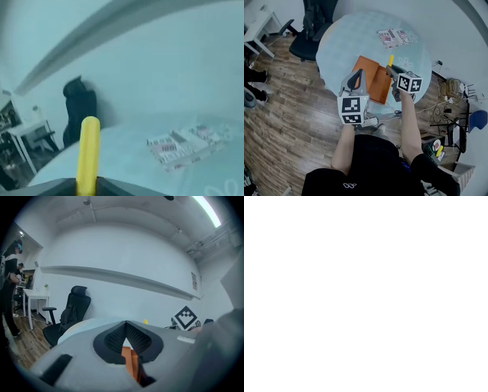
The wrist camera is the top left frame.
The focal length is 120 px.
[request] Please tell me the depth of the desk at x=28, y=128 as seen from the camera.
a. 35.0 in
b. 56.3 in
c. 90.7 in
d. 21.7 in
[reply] b. 56.3 in
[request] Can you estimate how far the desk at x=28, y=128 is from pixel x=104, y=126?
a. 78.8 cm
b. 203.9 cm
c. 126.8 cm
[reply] c. 126.8 cm
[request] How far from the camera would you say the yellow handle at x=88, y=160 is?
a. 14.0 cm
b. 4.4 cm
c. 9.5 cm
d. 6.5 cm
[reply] c. 9.5 cm
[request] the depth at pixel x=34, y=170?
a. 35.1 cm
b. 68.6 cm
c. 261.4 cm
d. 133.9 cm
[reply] d. 133.9 cm
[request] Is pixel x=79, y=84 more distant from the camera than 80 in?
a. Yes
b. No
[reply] b. No
